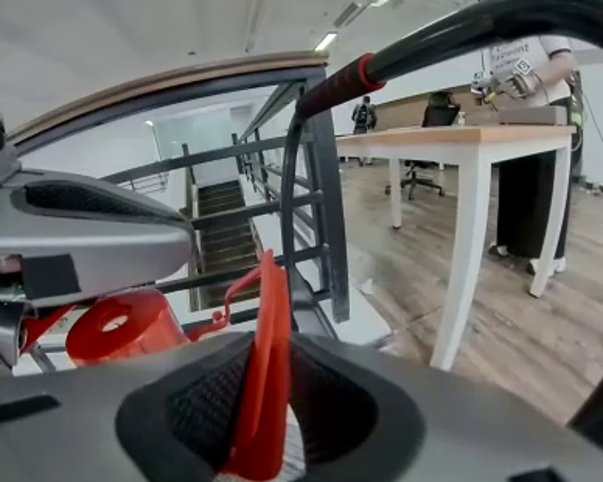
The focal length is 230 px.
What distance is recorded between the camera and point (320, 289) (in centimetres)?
91.1

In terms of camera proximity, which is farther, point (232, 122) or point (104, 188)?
point (232, 122)

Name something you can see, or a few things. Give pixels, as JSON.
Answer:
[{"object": "red cap", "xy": [121, 325]}]

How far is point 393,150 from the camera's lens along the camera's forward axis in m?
0.642

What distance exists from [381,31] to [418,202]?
466.5 cm

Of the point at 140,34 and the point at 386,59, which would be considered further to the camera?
the point at 140,34

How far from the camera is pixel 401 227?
1898 millimetres

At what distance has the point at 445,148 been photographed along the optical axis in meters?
0.477

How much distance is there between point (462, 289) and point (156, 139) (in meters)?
7.760

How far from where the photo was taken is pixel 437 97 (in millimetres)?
1867

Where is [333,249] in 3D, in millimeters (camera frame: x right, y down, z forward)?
(106, 29, 784)

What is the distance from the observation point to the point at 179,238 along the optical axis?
0.346ft

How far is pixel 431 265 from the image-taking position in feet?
4.407

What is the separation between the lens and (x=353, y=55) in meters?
5.368

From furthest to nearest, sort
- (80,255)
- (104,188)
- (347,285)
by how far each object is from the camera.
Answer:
(347,285) → (104,188) → (80,255)

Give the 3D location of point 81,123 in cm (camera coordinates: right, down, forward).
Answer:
(-58.3, -30.6, 42.0)

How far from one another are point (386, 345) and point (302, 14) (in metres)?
5.652

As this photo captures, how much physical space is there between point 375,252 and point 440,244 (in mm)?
463
